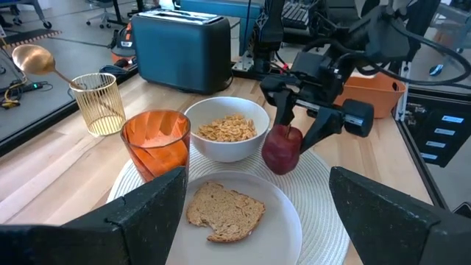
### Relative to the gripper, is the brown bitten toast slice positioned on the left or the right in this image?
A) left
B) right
A

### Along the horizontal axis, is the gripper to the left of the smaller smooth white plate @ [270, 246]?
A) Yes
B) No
A

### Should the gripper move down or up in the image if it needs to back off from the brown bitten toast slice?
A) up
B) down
A

